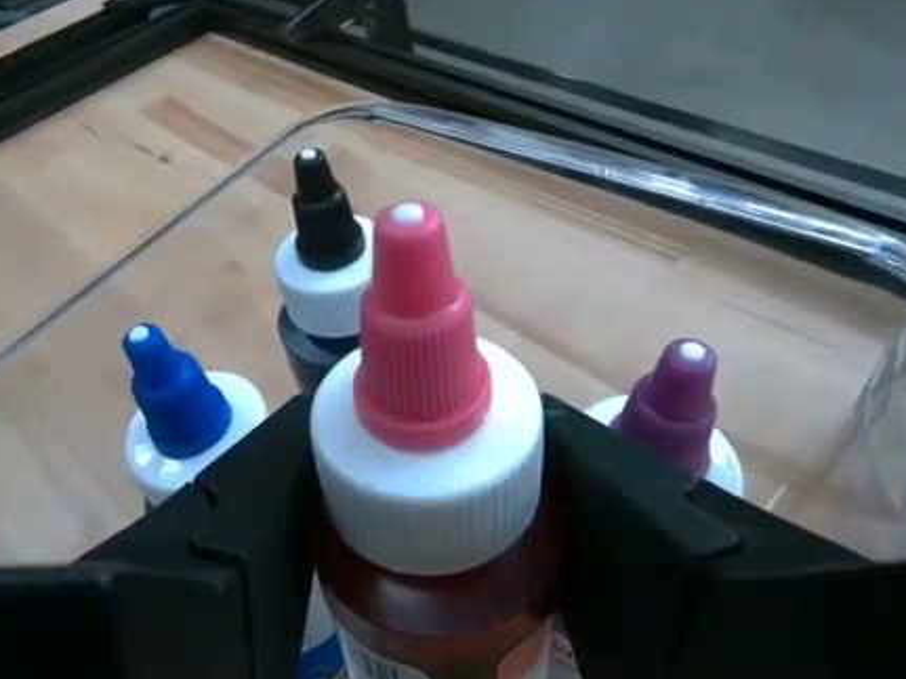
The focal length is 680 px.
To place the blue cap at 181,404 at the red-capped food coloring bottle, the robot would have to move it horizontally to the right in the image.
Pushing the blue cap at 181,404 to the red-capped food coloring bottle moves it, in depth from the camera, closer
